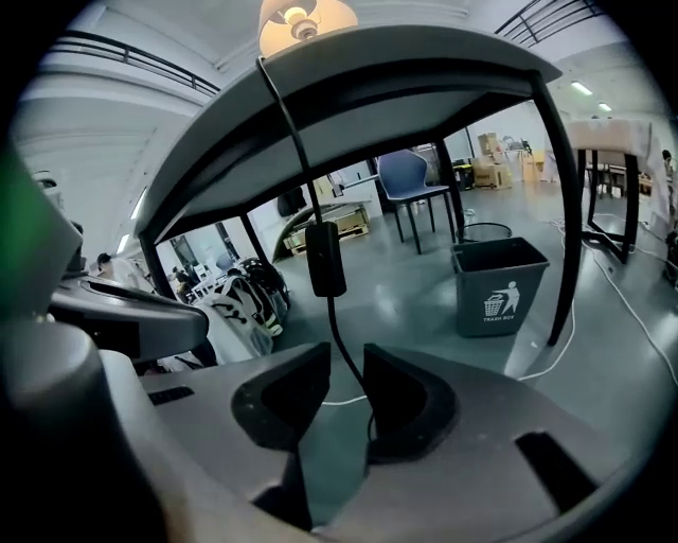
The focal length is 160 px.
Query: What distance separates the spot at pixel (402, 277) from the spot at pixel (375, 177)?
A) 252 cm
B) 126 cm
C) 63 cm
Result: A) 252 cm
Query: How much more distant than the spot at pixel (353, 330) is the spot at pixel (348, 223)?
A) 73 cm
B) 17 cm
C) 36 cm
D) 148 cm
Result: D) 148 cm
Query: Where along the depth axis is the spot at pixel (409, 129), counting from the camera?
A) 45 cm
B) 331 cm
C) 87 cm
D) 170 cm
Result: A) 45 cm
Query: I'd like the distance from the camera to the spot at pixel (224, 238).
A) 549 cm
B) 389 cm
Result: B) 389 cm
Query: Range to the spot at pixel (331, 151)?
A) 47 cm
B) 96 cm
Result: A) 47 cm
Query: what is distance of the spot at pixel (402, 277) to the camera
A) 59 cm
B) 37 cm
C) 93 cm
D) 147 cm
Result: C) 93 cm
